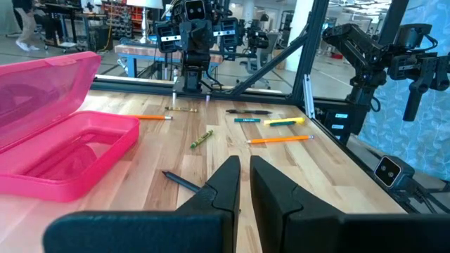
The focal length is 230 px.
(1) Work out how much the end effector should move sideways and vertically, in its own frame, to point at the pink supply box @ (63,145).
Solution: 308 mm left; 113 mm down
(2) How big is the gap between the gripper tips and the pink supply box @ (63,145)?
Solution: 430 mm
